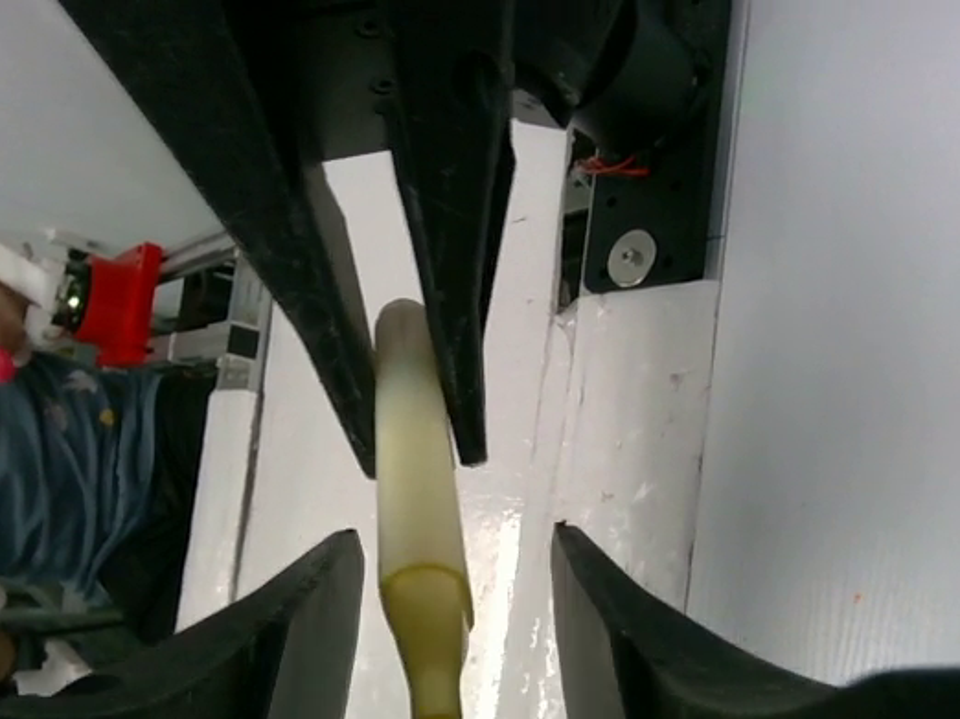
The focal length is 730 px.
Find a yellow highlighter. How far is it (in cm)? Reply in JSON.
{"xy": [427, 602], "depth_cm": 10.9}
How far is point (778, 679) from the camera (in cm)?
7.4
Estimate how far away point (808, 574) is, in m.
0.294
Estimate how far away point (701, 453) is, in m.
0.338
